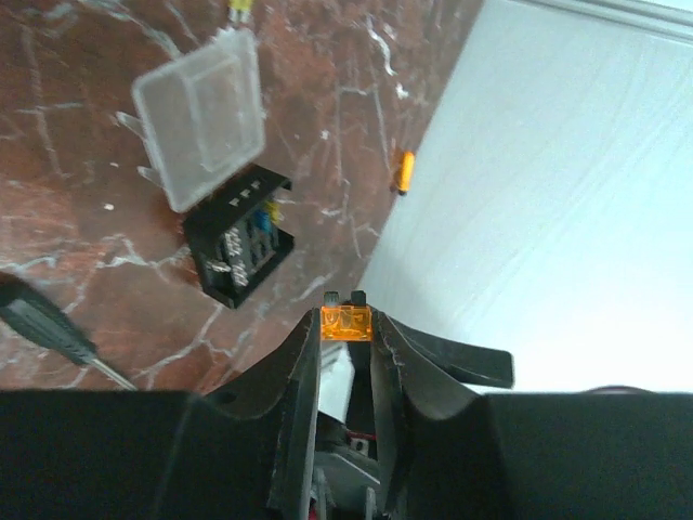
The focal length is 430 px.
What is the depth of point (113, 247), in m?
0.250
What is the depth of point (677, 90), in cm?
67.0
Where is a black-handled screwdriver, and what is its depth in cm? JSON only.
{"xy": [43, 319], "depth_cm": 21.2}
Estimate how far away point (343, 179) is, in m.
0.508
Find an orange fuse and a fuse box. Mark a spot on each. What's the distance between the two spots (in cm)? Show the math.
Orange fuse: at (347, 326), depth: about 13.5 cm
Fuse box: at (239, 244), depth: about 32.2 cm
Difference in the image plane: about 8.8 cm
Depth difference = 32.2 - 13.5 = 18.7 cm
Straight-line distance = sqrt(difference in the image plane^2 + depth difference^2) = sqrt(8.8^2 + 18.7^2) = 20.7 cm
